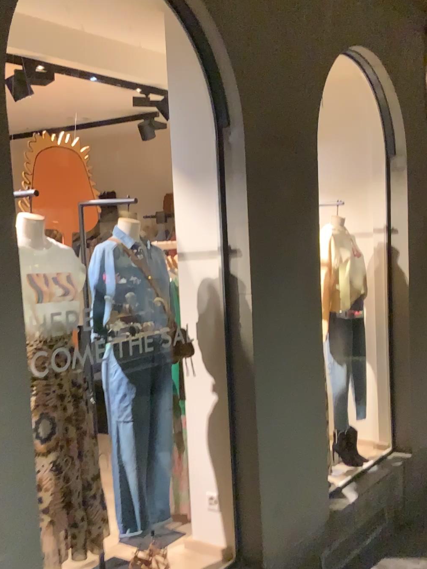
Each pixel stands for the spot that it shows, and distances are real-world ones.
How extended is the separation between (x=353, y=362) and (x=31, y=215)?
2.99 metres

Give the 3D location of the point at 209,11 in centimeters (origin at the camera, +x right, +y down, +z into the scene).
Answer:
(-1, -112, 284)

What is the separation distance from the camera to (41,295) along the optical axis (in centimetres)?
237

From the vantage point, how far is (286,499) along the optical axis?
3245 millimetres

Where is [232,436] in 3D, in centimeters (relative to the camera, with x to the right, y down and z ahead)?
(9, 72, 319)

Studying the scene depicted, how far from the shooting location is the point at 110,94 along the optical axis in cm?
391

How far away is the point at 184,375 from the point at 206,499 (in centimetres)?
65

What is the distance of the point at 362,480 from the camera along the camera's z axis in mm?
4044

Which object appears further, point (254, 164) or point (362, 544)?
point (362, 544)

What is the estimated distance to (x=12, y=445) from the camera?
2.00 m

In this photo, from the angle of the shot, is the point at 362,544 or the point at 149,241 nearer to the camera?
the point at 149,241

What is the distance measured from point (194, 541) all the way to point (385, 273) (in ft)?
7.63

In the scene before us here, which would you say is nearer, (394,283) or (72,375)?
(72,375)

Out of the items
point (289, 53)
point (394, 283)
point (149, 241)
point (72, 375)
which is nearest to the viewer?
point (72, 375)

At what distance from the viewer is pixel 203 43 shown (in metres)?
2.88

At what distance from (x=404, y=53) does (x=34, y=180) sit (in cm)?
296

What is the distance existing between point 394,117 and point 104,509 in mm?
3140

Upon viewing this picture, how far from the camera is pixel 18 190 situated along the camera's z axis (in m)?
2.39

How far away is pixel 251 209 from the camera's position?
3.13 meters

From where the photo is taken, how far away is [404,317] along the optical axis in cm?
470

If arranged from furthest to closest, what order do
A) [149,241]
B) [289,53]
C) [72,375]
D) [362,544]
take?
[362,544], [289,53], [149,241], [72,375]

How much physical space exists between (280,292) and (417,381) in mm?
2032

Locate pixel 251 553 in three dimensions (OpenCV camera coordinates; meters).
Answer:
(0.18, 1.27, 3.17)
